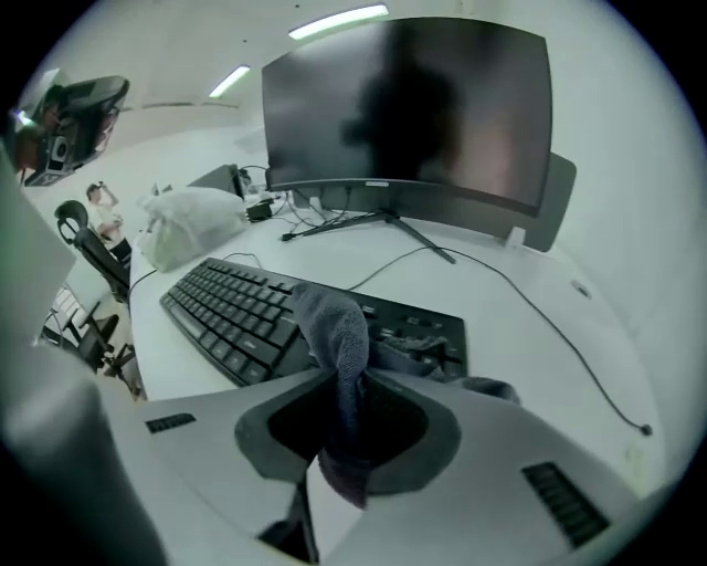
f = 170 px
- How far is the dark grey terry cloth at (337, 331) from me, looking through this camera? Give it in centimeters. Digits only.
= 11.5
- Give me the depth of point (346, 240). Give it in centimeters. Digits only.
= 35.0
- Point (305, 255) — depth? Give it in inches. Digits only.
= 12.0
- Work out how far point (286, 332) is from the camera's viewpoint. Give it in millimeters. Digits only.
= 145
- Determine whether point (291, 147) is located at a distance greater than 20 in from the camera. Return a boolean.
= False
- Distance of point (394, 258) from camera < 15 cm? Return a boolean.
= False
